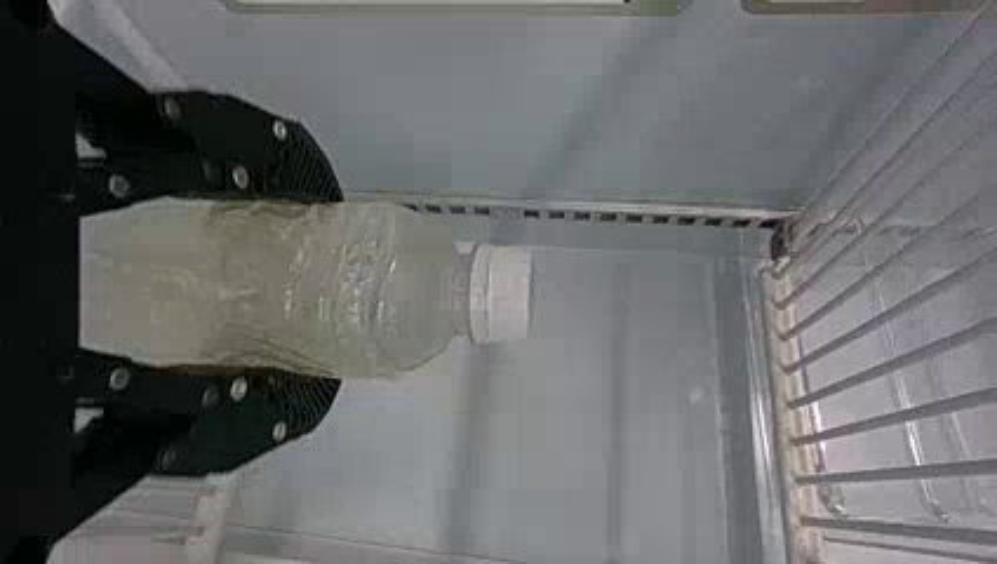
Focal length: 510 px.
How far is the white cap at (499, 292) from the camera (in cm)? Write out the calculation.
Actual size: about 2.9 cm
Edges: (499, 247), (499, 341)
Size in the image = 341 - 247 = 94 px
Depth = focal length * actual size / size in the image = 510 * 2.9 / 94 = 15.7 cm
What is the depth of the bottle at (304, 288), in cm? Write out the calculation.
Actual size: about 5.0 cm
Edges: (304, 372), (306, 205)
Size in the image = sqrt((306 - 304)^2 + (372 - 205)^2) = 167 px
Depth = focal length * actual size / size in the image = 510 * 5.0 / 167 = 15.3 cm
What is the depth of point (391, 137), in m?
0.24
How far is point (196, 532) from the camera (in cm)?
24.3
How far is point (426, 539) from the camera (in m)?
0.26
